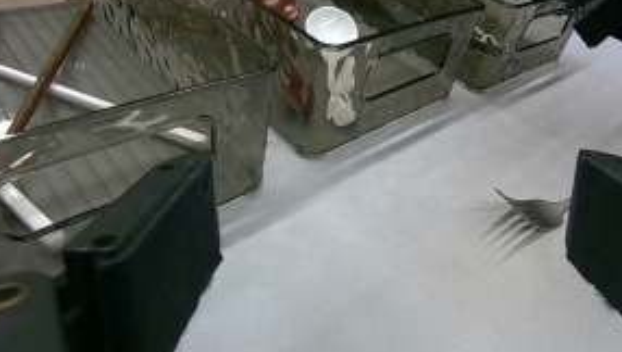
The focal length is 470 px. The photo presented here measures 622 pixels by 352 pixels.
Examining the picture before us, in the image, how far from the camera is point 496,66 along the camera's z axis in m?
0.361

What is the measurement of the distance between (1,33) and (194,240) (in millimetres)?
333

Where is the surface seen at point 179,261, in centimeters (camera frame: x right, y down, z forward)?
(-2.1, 1.4, 8.2)

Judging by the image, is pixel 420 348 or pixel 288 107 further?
pixel 288 107

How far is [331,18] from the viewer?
37.6cm

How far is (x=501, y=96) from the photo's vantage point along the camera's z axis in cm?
37.4

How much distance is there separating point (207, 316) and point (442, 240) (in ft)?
0.407

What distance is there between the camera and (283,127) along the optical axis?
0.288m

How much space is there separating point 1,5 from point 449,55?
0.330 metres

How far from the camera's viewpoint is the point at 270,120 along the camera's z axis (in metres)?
0.297

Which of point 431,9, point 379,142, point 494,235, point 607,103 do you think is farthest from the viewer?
point 607,103

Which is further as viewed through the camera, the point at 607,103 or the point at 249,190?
the point at 607,103

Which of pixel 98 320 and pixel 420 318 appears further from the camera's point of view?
pixel 420 318

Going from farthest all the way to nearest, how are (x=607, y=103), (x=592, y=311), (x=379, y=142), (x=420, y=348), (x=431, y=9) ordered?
(x=607, y=103), (x=431, y=9), (x=379, y=142), (x=592, y=311), (x=420, y=348)

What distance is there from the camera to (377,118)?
30.2cm

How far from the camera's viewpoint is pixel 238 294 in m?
0.212

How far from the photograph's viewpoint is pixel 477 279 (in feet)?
0.766

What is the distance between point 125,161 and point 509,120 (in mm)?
269

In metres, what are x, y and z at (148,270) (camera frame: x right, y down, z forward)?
(-0.023, 0.013, 0.071)

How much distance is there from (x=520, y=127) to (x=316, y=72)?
0.188 meters

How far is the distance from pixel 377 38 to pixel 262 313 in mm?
150

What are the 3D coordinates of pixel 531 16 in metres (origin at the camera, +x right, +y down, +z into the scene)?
(0.172, -0.124, 0.345)

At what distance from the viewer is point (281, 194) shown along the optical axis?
0.260 metres
